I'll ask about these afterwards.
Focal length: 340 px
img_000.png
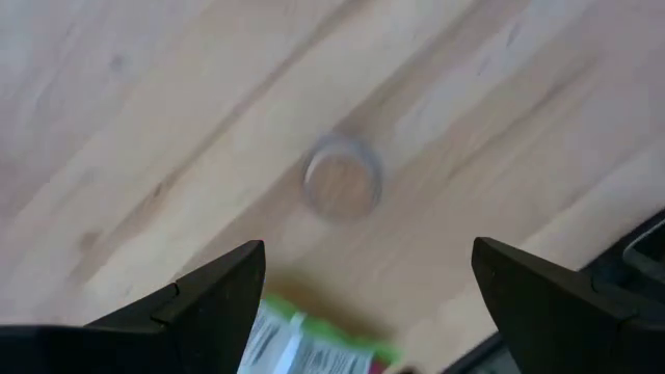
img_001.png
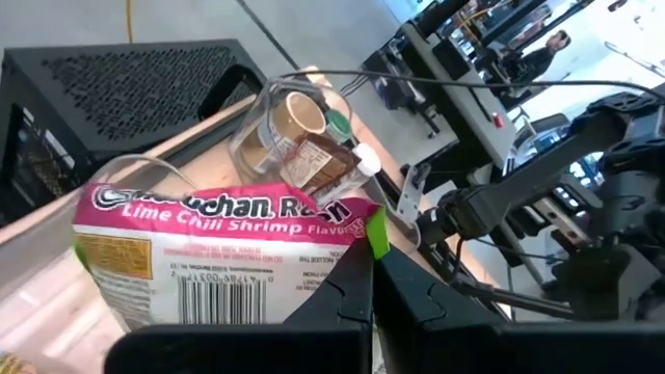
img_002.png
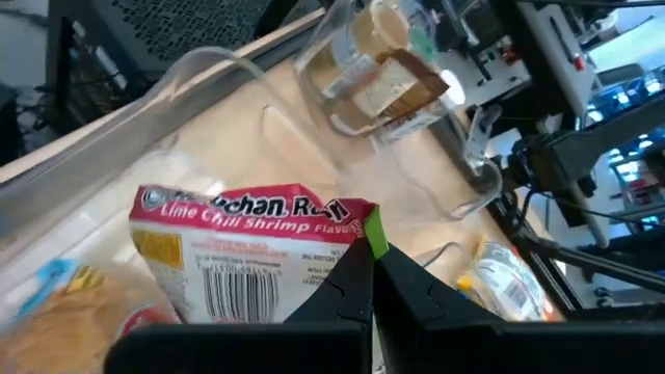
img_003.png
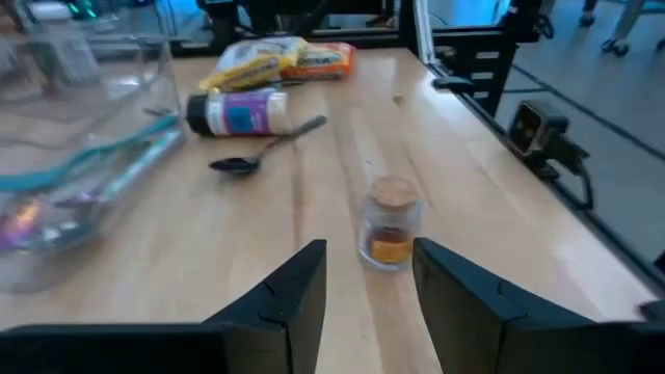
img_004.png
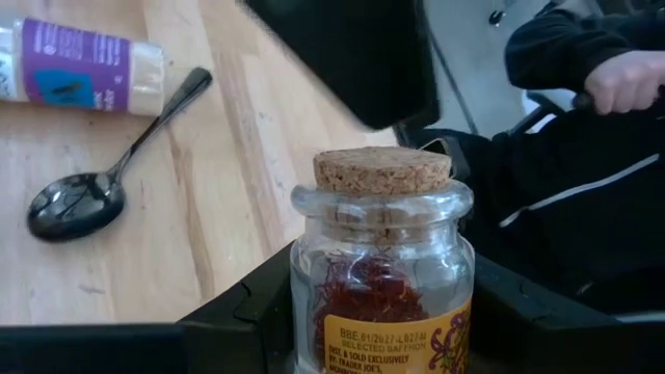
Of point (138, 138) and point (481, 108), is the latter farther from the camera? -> yes
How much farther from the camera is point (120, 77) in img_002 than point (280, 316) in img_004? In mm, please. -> 526 mm
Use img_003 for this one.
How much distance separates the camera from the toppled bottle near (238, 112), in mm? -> about 363 mm
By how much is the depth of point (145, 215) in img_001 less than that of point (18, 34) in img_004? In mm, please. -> 66 mm
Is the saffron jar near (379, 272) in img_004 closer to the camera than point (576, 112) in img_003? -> yes
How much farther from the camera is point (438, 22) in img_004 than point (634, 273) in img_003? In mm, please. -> 2188 mm
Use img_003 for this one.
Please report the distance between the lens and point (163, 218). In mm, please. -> about 279 mm
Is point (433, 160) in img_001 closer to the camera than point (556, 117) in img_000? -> no
